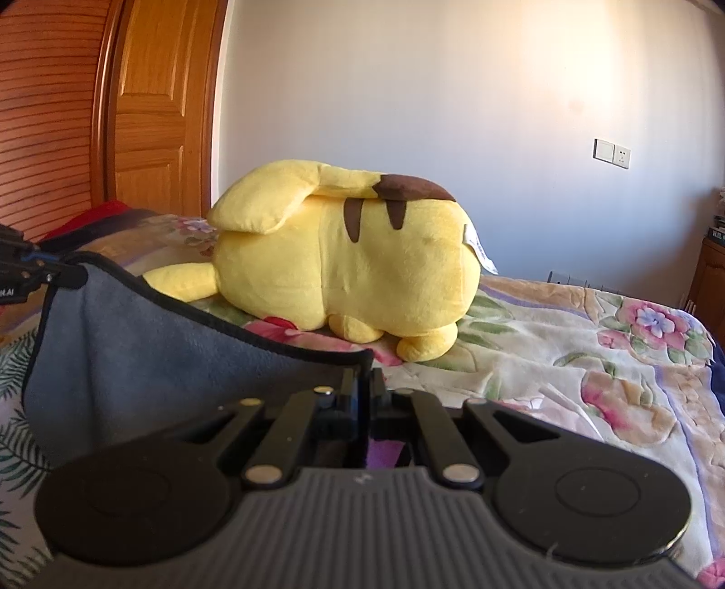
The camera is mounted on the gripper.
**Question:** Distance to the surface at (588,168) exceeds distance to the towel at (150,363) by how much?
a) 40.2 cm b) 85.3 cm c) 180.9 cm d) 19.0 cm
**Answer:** b

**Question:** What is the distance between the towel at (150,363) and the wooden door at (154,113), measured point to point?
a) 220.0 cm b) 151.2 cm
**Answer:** b

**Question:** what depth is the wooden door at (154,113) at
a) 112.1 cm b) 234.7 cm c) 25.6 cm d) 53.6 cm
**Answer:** a

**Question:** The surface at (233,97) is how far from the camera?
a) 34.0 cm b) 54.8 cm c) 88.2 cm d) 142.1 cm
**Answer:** d

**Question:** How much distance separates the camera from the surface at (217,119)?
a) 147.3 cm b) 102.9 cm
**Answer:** a

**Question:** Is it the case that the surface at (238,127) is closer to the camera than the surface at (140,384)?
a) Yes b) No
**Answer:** b

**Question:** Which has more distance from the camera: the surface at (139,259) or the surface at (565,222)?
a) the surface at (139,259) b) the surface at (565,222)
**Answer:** b

